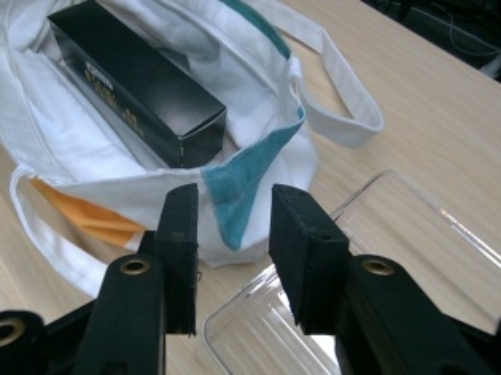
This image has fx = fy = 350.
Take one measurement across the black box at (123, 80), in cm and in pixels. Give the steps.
Real size ≈ 18.9 cm
Endpoints: (50, 21), (214, 154)
Apparent size = √((214 − 50)² + (154 − 21)²) = 211 px
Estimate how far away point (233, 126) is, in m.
0.281
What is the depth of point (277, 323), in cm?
23.6
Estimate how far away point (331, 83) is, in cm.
37.2
